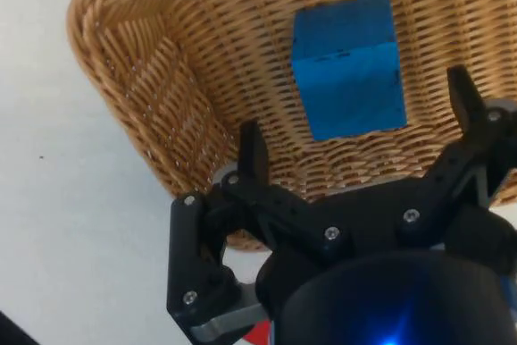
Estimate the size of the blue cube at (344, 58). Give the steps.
Real size ≈ 6.9 cm
Opposite edges: (335, 3), (358, 134)
Size in pixels = √((358 − 335)² + (134 − 3)²) = 133 px
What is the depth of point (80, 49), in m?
0.26
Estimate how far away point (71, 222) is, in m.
0.45
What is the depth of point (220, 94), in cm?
33.2
